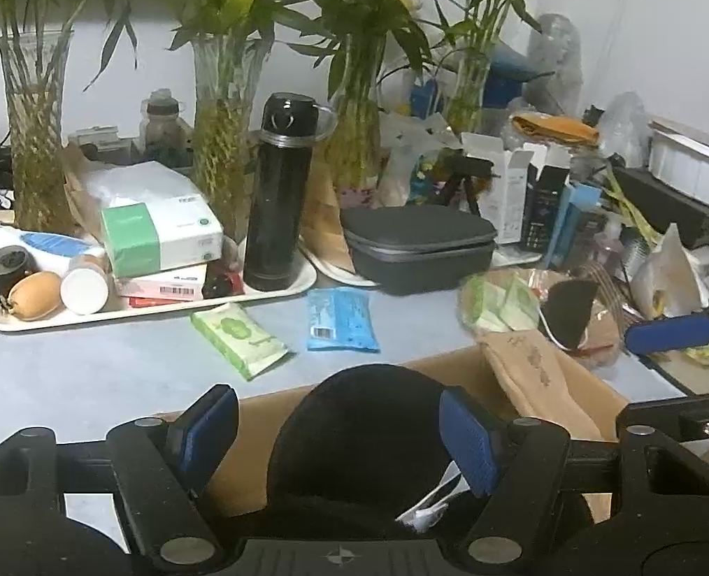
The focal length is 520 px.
### In this picture, how far from the camera is the spot at (61, 547), in centimetres? A rough figure will do.
approximately 5 centimetres

### In this picture, how far from the camera is the spot at (371, 251), in centimetres? A rough figure will do.
approximately 65 centimetres

### In this picture, how far from the camera is the spot at (488, 291), in centimetres? A rough figure will do.
approximately 67 centimetres

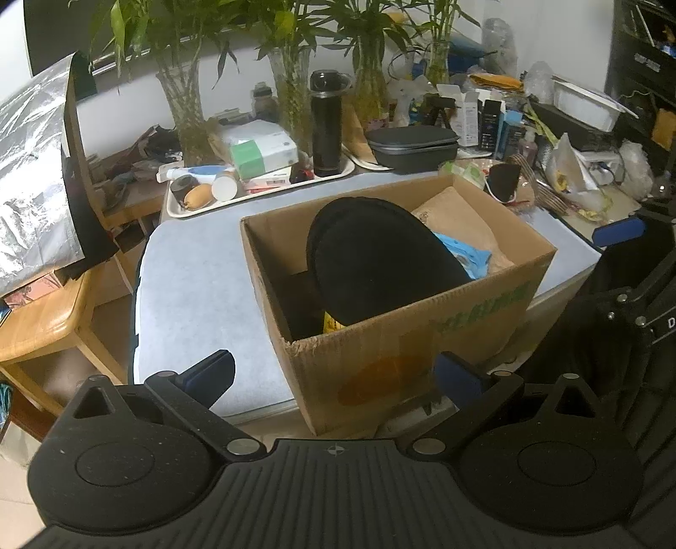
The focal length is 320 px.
### In this picture, how far from the camera is the spot at (132, 175), in centimetres? A rough figure will do.
approximately 93 centimetres

### In this picture, how far from the camera is the spot at (265, 264), in centimetres? A rough figure will do.
approximately 33 centimetres

### In this picture, how far from the camera is the spot at (293, 315), in centimetres? A rough figure will do.
approximately 36 centimetres

